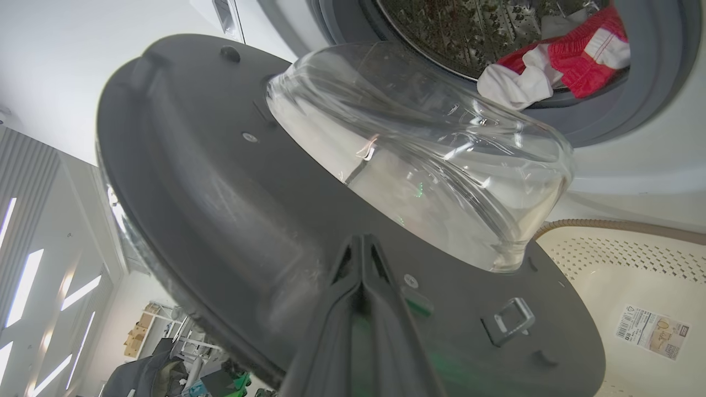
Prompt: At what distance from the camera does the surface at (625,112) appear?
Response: approximately 10.0 in

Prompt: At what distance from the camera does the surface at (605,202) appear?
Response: approximately 13.8 in

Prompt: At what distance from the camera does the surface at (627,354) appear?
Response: approximately 15.8 in

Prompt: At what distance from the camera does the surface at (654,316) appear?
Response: approximately 15.6 in

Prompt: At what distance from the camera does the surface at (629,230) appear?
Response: approximately 14.1 in

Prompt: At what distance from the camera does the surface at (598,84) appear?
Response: approximately 11.5 in

